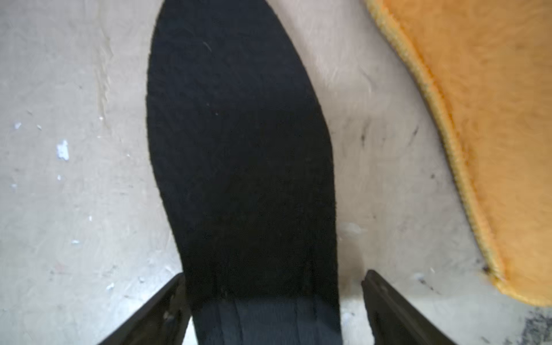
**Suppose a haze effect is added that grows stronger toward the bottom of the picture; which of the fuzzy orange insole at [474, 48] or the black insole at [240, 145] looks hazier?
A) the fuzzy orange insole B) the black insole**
B

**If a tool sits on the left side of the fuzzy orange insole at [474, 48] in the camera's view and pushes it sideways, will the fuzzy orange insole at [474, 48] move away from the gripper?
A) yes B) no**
A

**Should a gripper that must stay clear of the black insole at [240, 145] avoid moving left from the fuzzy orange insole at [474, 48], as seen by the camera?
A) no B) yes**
B

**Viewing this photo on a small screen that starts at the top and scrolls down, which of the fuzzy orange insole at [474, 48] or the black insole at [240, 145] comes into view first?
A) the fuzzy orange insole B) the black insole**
A

